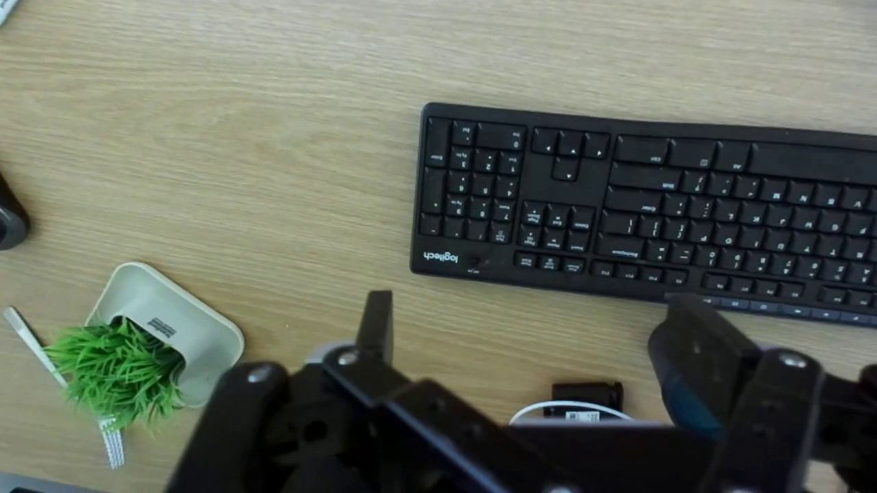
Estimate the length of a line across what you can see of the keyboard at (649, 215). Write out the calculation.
True size: about 14.2 cm
Edges: (641, 299), (658, 122)
Size in the image = sqrt((658 - 641)^2 + (299 - 122)^2) = 178 px
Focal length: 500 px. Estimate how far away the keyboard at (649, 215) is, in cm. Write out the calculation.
Distance = focal length * true size / size in the image = 500 * 14.2 / 178 = 39.9 cm
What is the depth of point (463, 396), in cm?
48.7
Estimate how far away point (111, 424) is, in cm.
42.3
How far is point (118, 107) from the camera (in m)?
0.427
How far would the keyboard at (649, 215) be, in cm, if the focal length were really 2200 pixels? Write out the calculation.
Distance = focal length * true size / size in the image = 2200 * 14.2 / 178 = 175.5 cm
